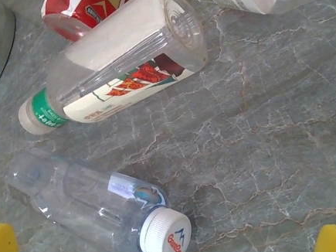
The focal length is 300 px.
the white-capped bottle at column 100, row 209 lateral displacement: left by 4.2 cm
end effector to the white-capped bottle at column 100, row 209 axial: 8.4 cm
